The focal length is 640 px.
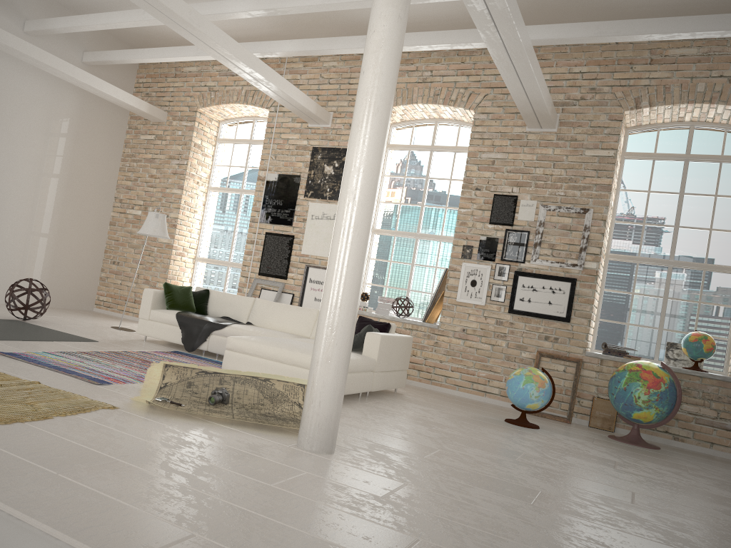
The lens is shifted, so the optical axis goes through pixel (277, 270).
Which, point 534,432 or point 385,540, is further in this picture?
point 534,432

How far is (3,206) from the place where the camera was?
963 centimetres

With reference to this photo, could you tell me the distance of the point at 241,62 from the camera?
7458 millimetres

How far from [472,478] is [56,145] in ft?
28.4

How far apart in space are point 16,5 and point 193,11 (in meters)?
4.26

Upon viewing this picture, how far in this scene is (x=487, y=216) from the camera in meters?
8.20

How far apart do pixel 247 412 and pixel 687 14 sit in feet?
22.0

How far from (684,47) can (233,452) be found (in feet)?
23.4

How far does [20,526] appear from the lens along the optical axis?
7.24ft

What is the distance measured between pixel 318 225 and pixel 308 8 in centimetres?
320

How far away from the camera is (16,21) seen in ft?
30.9

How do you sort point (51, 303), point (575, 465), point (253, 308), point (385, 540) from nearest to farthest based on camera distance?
point (385, 540), point (575, 465), point (253, 308), point (51, 303)

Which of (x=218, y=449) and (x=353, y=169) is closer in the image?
(x=218, y=449)

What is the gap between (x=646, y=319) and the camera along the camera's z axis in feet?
25.6

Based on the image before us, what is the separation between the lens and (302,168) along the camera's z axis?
964 cm

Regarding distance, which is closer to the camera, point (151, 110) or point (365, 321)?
point (365, 321)

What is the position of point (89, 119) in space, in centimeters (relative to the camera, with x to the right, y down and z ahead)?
(-320, -257, 1081)

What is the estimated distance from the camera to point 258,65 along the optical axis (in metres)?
7.70

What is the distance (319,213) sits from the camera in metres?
9.38

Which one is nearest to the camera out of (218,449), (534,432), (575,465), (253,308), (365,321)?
(218,449)

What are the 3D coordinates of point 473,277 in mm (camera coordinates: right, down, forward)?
(2521, 83, 8190)

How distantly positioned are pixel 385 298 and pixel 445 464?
501 centimetres

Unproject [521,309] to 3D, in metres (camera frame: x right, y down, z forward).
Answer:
(3.01, 0.48, 7.86)
